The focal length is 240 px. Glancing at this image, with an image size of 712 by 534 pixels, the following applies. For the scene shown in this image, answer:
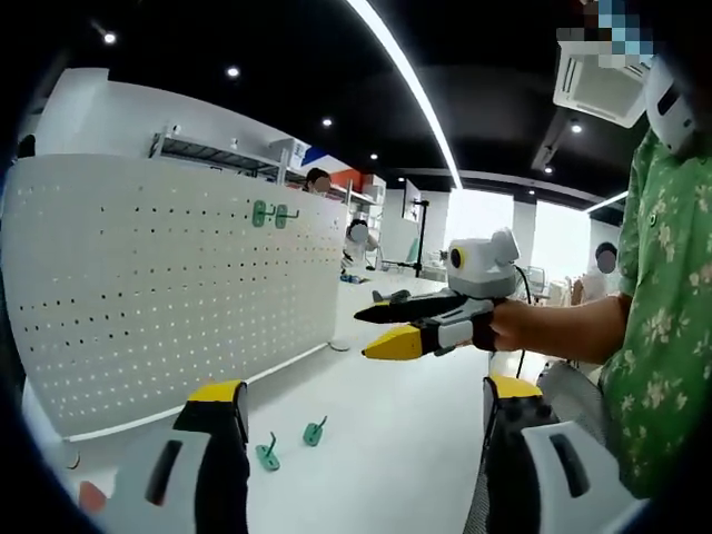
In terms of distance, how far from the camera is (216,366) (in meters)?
0.316

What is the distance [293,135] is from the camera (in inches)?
123.77

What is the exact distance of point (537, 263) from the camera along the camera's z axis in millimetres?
4431

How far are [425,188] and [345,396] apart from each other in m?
5.703

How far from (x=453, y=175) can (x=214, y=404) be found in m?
4.960

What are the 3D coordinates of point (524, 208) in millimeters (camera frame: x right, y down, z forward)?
(3887, -1532, 4510)

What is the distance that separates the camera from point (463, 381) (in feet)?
1.563

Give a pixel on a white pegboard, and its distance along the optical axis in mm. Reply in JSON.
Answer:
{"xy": [167, 278], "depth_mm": 233}

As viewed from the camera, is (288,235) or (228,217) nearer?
(228,217)

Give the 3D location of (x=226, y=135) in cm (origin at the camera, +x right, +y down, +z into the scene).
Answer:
(-168.0, -170.1, 219.1)

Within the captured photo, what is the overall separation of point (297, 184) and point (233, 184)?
10.503ft

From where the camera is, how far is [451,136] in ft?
10.670

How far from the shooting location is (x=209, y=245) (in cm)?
28.7

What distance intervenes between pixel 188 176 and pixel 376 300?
0.806 m

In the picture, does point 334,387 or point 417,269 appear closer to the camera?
point 334,387

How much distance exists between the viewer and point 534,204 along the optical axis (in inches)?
172.58

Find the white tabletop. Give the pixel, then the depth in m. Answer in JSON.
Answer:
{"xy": [378, 445], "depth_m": 0.283}

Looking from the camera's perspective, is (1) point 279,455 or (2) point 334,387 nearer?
(1) point 279,455

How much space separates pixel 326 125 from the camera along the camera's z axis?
330.2cm

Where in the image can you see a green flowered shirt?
(668, 312)
